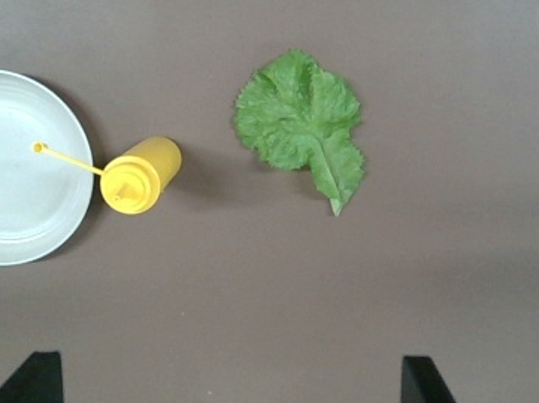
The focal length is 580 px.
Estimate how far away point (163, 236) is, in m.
0.61
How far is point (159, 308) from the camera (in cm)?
61.7
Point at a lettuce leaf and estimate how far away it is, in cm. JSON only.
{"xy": [296, 111], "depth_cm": 57.3}
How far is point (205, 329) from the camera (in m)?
0.62
